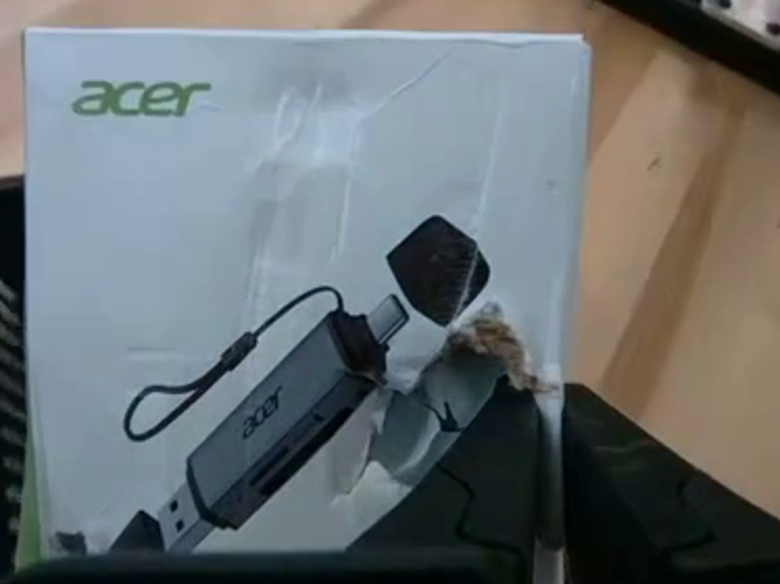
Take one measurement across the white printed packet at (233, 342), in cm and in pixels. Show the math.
Actual span: about 8.4 cm
Opposite edges: (27, 339), (565, 348)
Apparent span = sqrt((565 - 27)^2 + (348 - 339)^2) = 538 px
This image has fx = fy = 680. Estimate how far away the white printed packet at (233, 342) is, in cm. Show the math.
Distance from the camera = focal length * actual span / apparent span = 680 * 8.4 / 538 = 10.6 cm
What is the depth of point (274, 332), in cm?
10.5
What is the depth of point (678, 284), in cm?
28.8
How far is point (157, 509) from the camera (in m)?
0.105
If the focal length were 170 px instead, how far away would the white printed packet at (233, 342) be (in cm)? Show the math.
Distance from the camera = focal length * actual span / apparent span = 170 * 8.4 / 538 = 2.7 cm
